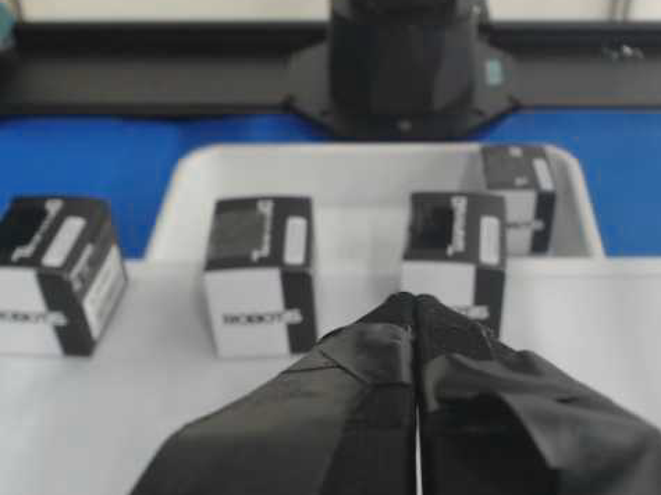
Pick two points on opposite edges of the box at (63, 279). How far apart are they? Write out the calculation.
Real span ≈ 7.6 cm
Opposite edges: (63, 198), (63, 353)
Span in the image = 353 − 198 = 155 px
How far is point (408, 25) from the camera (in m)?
0.687
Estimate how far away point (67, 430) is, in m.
0.394
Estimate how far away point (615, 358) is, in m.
0.435
